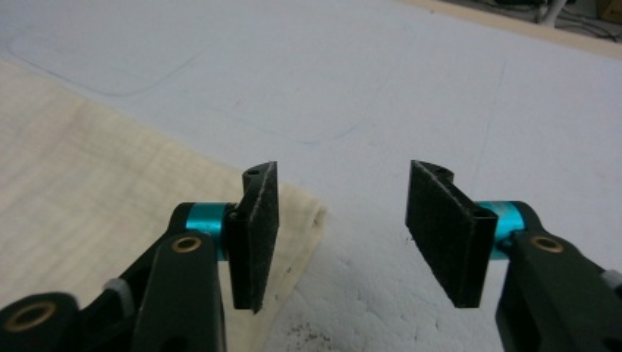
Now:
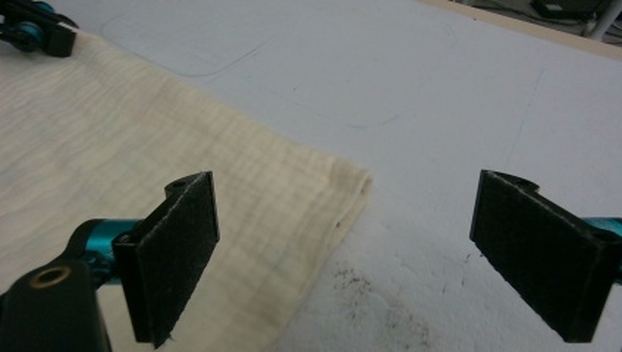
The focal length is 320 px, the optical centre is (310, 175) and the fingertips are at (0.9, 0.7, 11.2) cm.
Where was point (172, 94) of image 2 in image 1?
[87, 122]
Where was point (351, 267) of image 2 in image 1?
[306, 321]
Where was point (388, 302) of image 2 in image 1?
out of view
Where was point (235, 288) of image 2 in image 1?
out of view
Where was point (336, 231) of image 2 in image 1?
[287, 277]
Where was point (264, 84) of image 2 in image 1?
[200, 101]
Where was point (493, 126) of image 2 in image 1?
[459, 131]
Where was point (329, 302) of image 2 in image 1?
out of view
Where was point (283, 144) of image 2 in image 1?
[221, 174]
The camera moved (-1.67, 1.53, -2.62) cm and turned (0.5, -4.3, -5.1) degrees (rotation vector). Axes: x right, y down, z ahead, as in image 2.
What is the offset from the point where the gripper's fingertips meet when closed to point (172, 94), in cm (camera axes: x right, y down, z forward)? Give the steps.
In image 1: (87, 122)
Lens distortion: small
Corrected for the turn = (87, 122) rotated by (-0.5, 4.3, 5.1) degrees = (126, 110)
Parallax in x = 126 - 172 = -46 px
Pixels from centre = 126 - 310 = -184 px
Depth = (focal length * move right - pixels from centre * move ahead) / parallax = (320 * (-1.67) - (-184) * (-2.62)) / (-46) = (-534.4 - 482.08) / (-46) = -1016.48 / (-46) = 22.1 cm
Right of the camera = (x - centre x) * depth / focal length = (172 - 310) * 22.1 / 320 = -9.5 cm
Down from the camera = (y - centre y) * depth / focal length = (94 - 175) * 22.1 / 320 = -5.6 cm
From the fingertips = (right, down, depth) - fingertips = (-9.5, -5.6, 22.1) - (0.9, 0.7, 11.2) = (-10.4, -6.3, 10.9) cm
Between the fingers? no
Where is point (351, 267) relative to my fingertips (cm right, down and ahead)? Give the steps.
In image 1: (306, 321)
Lens distortion: small
Corrected for the turn = (306, 321) rotated by (-0.5, 4.3, 5.1) degrees = (317, 325)
Parallax in y = 325 - 267 = 58 px
Pixels from centre = 325 - 175 = 150 px
Depth = (focal length * move down - pixels from centre * move ahead) / parallax = (320 * 1.53 - 150 * (-2.62)) / 58 = (489.6 - (-393)) / 58 = 882.6 / 58 = 15.2 cm
Right of the camera = (x - centre x) * depth / focal length = (351 - 310) * 15.2 / 320 = 1.9 cm
Down from the camera = (y - centre y) * depth / focal length = (267 - 175) * 15.2 / 320 = 4.4 cm
From the fingertips = (right, down, depth) - fingertips = (1.9, 4.4, 15.2) - (0.9, 0.7, 11.2) = (1.0, 3.7, 4.0) cm
Between the fingers? no
